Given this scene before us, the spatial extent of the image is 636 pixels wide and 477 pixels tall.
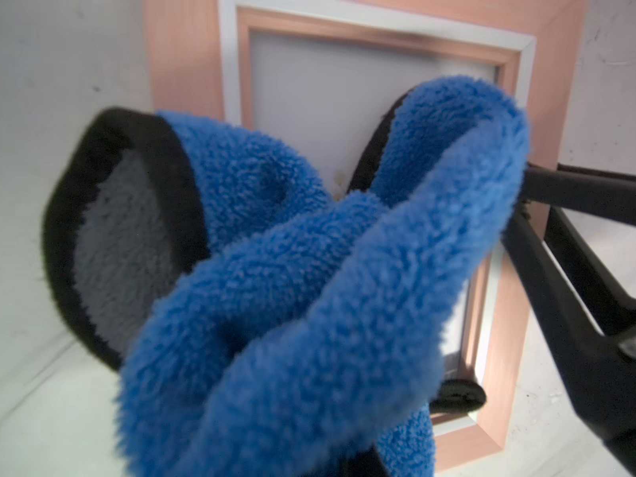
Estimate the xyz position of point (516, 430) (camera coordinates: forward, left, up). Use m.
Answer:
(0.164, -0.125, -0.113)

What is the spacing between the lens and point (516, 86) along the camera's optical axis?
0.343 feet

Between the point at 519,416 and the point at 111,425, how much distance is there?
8.49 inches

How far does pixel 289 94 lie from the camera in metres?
0.094

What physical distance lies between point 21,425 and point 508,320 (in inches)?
8.33

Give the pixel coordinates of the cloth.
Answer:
(322, 289)

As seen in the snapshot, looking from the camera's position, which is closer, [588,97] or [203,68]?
[203,68]

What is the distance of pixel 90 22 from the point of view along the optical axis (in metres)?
0.081

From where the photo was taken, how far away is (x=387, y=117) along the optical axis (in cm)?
10.0

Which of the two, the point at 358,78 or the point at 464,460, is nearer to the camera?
the point at 358,78

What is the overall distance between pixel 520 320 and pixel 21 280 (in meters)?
0.209

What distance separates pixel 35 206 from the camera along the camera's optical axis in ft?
0.290

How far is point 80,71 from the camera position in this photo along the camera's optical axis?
0.272ft

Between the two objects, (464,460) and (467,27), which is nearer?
(467,27)

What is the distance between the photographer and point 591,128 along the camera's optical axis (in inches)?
4.88

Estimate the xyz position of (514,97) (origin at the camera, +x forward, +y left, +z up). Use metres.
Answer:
(0.106, -0.081, 0.054)

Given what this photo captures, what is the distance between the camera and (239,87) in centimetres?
8.5
